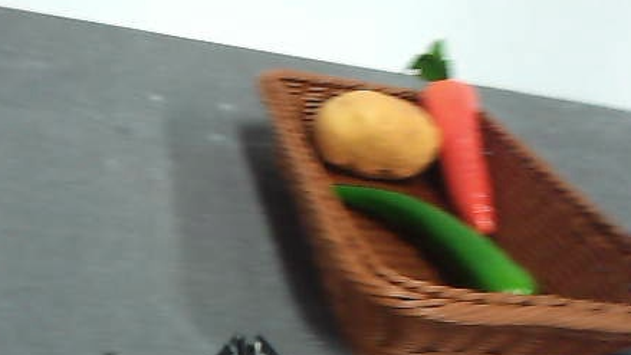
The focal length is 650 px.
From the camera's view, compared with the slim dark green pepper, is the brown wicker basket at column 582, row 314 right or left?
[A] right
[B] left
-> [A] right
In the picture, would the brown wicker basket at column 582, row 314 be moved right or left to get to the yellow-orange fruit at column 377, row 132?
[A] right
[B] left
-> [B] left
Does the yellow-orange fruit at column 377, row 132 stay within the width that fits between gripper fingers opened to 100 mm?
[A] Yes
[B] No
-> [A] Yes
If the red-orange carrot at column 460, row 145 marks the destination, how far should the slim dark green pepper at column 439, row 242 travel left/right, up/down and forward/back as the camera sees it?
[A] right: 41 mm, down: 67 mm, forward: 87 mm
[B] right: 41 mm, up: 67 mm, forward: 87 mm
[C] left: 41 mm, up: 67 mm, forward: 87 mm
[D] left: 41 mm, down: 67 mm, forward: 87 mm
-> [B] right: 41 mm, up: 67 mm, forward: 87 mm
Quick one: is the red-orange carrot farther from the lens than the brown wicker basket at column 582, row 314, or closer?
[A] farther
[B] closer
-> [A] farther
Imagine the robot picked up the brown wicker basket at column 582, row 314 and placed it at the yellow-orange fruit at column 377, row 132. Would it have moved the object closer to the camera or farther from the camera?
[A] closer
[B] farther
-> [B] farther
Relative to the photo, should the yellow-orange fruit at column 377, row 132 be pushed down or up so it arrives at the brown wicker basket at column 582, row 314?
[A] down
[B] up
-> [A] down
